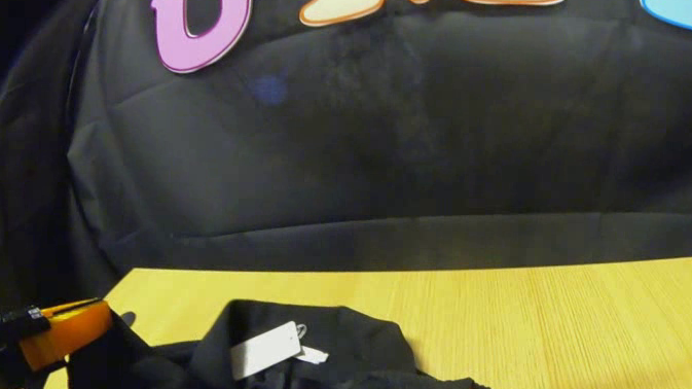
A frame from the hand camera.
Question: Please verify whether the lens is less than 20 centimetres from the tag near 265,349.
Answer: No

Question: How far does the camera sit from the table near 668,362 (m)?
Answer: About 0.123 metres

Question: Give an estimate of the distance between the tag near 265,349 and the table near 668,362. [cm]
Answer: About 31.8 centimetres

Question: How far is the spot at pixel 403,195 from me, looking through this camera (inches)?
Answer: About 19.3 inches

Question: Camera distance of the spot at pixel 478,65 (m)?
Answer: About 0.392 metres

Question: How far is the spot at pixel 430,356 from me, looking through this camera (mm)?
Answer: About 208 millimetres

